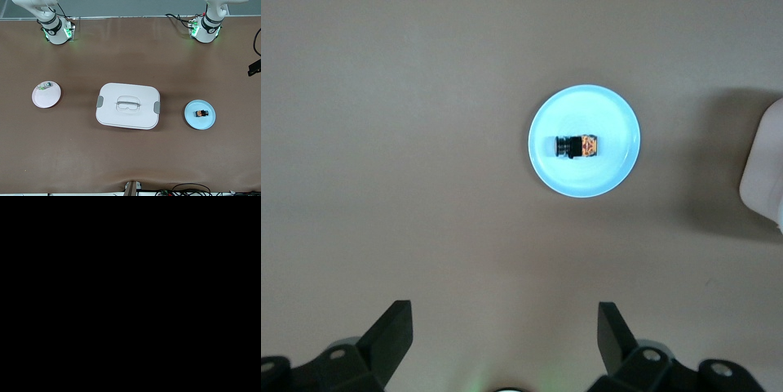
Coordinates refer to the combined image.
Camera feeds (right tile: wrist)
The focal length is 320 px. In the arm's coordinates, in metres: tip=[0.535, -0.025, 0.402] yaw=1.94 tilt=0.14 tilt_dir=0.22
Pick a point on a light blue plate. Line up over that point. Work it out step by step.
Light blue plate: pixel (546, 166)
Where the gripper would land: (523, 183)
Error right in the picture ≈ 0.042 m
Error up in the picture ≈ 0.030 m
Picture right, in the arm's axes = (cos(yaw), sin(yaw)) = (cos(1.94), sin(1.94)) = (-0.361, 0.933)
Picture up, in the arm's axes = (-sin(yaw), cos(yaw)) = (-0.933, -0.361)
Move = error right × picture right + error up × picture up = 0.042 × (-0.361, 0.933) + 0.030 × (-0.933, -0.361) = (-0.043, 0.028) m
New position = tip + move = (0.535, -0.025) + (-0.043, 0.028) = (0.492, 0.003) m
Length of the move = √((-0.043)² + 0.028²) = 0.051 m
Lined up before the move (within 0.02 m)? 0.051 ≥ 0.02, so no
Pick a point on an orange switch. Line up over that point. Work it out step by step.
Orange switch: pixel (578, 146)
Where the gripper would land: (523, 183)
Error right in the picture ≈ 0.091 m
Error up in the picture ≈ 0.066 m
Picture right, in the arm's axes = (cos(yaw), sin(yaw)) = (cos(1.94), sin(1.94)) = (-0.361, 0.933)
Picture up, in the arm's axes = (-sin(yaw), cos(yaw)) = (-0.933, -0.361)
Move = error right × picture right + error up × picture up = 0.091 × (-0.361, 0.933) + 0.066 × (-0.933, -0.361) = (-0.094, 0.061) m
New position = tip + move = (0.535, -0.025) + (-0.094, 0.061) = (0.441, 0.036) m
Length of the move = √((-0.094)² + 0.061²) = 0.112 m
Lined up before the move (within 0.02 m)? 0.112 ≥ 0.02, so no
